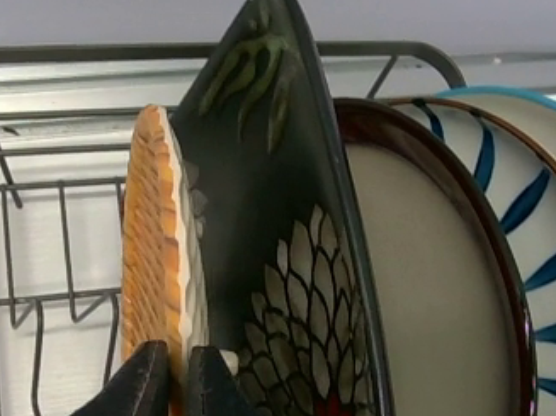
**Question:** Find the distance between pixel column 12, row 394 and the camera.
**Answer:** Roughly 0.319 meters.

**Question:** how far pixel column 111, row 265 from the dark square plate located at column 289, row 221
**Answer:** I'd say 0.169 meters.

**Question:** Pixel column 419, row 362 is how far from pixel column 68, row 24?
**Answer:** roughly 0.262 meters

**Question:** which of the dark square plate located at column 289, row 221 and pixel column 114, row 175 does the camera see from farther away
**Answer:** The more distant is pixel column 114, row 175.

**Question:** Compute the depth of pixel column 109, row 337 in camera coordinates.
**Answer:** Close to 0.344 meters.

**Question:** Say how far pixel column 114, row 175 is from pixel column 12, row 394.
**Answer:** About 0.135 meters apart.

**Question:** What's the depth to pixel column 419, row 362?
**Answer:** It's about 0.210 meters away.

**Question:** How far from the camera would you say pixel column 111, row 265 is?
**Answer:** Depth: 0.358 meters.

